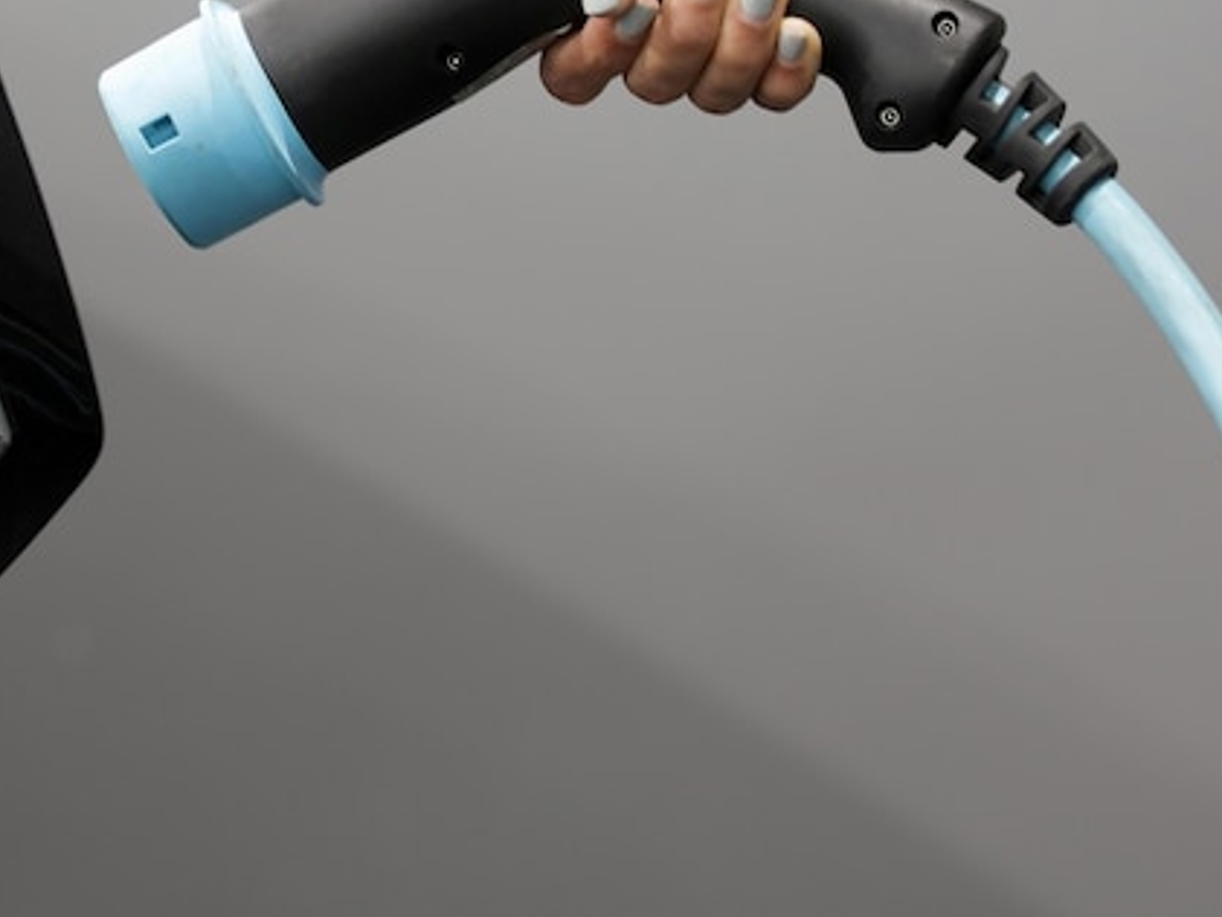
Q1. I'm trying to figure out how much farther back the point at (62, 613) is than the plug nozzle at (207, 129). Any idea?
A1. 290 mm

Q2. Please tell me the depth of the charging plug handle at (526, 1) as seen from the camera.
A2. 774 mm

Q3. Are the camera and the point at (303, 129) separated by more than 1500 mm? Reply YES or NO.
A3. NO

Q4. How far is the point at (47, 613) from me, looking through this camera?
A4. 1046 mm

Q5. Give me the direct distance from the plug nozzle at (207, 129) to the charging plug handle at (526, 1).
A5. 102 mm

Q6. How far into the scene is the point at (468, 654), counting from the camera?
A6. 1074 mm

